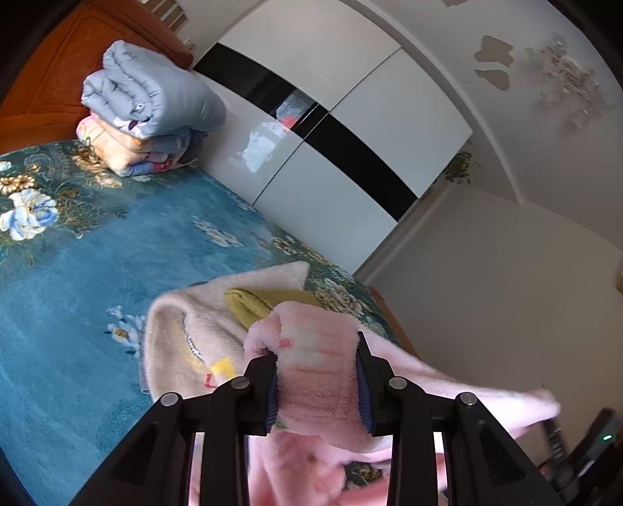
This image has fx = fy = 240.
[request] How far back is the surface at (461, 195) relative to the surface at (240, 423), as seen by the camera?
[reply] Around 2.84 meters deeper.
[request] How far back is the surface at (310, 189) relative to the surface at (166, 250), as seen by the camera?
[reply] Around 1.19 meters deeper.
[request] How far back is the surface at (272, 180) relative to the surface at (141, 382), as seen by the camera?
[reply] Around 1.40 meters deeper.
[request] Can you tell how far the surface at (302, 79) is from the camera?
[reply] Its depth is about 1.32 meters.
